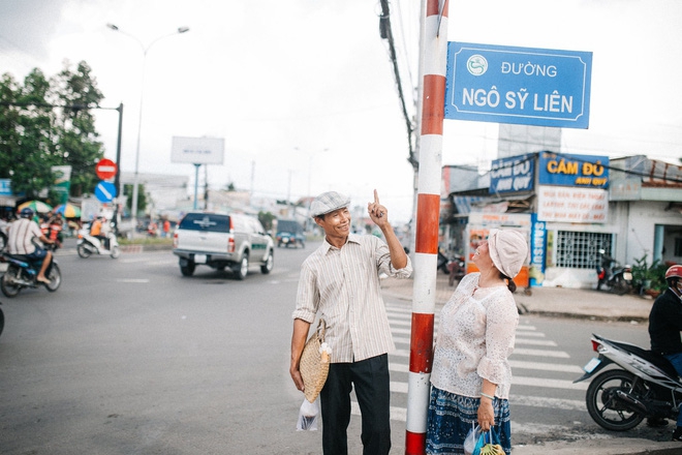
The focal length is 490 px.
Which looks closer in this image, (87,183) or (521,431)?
(521,431)

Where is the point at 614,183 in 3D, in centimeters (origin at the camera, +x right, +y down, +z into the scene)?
(909, -146, 1627)

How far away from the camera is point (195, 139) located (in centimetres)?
5262

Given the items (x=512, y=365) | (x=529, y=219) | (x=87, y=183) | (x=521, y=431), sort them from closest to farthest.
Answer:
(x=521, y=431) → (x=512, y=365) → (x=529, y=219) → (x=87, y=183)

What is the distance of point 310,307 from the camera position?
2738 mm

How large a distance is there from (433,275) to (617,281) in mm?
15041

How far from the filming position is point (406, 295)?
45.2 ft

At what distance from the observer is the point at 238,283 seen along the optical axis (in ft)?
45.8

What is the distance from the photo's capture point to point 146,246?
25.5 meters

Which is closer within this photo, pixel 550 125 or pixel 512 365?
pixel 550 125

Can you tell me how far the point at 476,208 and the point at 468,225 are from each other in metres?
3.60

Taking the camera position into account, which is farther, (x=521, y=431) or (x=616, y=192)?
(x=616, y=192)

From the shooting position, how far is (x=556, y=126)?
294 centimetres

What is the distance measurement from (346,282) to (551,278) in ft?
51.6

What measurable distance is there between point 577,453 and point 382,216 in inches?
98.8

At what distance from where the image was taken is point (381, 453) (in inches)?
105

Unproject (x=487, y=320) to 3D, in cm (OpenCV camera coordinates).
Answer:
(70, 44, 233)

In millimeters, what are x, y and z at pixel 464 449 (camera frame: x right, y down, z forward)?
(613, 1101, 2430)

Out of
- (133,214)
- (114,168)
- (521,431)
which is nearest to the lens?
(521,431)

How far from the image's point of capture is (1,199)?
103ft

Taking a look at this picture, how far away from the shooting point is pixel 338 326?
8.75 ft

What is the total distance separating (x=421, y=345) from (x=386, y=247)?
1.90 ft

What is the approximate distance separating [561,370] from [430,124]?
4972mm
